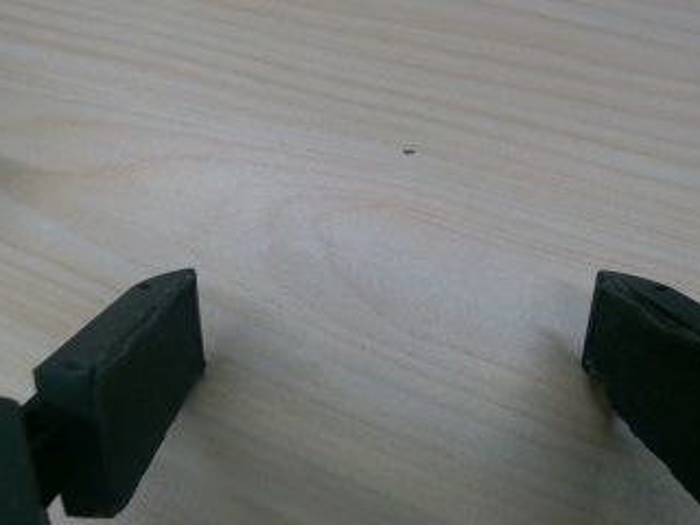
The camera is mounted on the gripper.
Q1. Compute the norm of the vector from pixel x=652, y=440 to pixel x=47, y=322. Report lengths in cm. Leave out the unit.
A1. 12.2

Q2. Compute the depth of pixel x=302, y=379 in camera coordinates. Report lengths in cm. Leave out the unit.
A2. 10.0

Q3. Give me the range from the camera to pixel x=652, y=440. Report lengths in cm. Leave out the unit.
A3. 7.4

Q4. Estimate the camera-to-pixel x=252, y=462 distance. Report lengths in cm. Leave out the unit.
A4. 9.2

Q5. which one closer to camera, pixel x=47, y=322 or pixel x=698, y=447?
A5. pixel x=698, y=447

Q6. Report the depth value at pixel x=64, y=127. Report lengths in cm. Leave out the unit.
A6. 13.6

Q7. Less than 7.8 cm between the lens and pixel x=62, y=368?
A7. Yes

